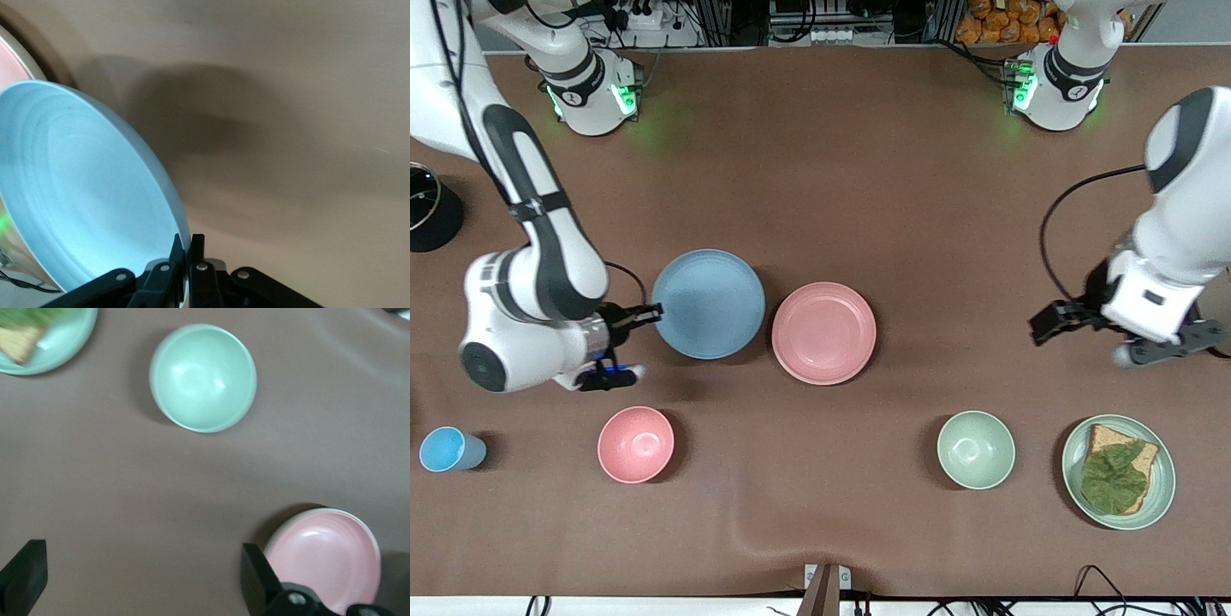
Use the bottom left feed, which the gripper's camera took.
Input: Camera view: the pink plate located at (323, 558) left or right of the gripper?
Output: right
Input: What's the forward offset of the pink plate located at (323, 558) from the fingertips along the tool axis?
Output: 13.0 inches
